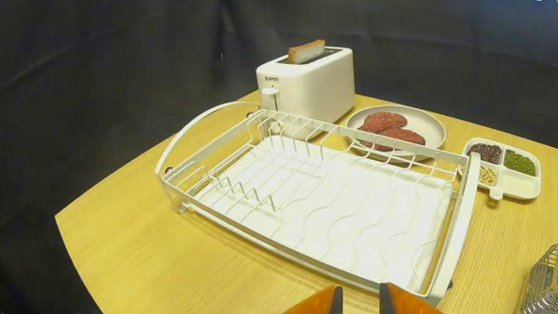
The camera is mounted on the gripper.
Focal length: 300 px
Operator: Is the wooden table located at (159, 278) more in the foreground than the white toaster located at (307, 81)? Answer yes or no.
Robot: yes
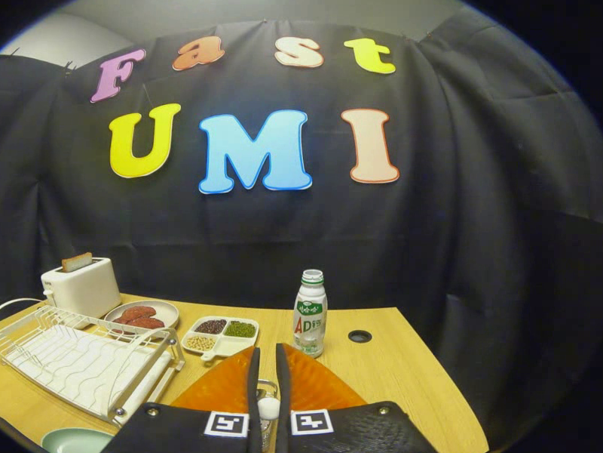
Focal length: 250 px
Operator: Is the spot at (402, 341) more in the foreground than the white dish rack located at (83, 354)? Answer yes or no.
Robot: no
